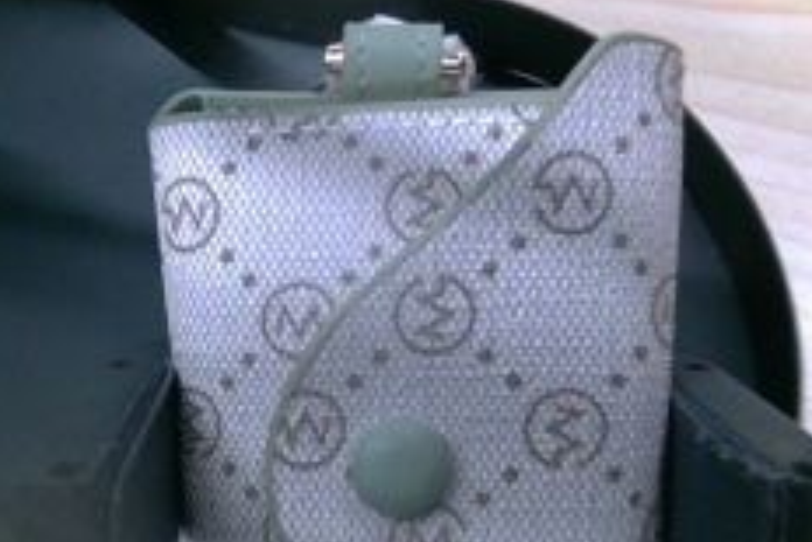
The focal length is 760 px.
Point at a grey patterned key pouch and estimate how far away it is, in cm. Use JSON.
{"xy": [421, 236], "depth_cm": 7.7}
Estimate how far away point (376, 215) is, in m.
0.077
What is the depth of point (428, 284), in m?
0.077
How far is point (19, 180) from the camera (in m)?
0.203
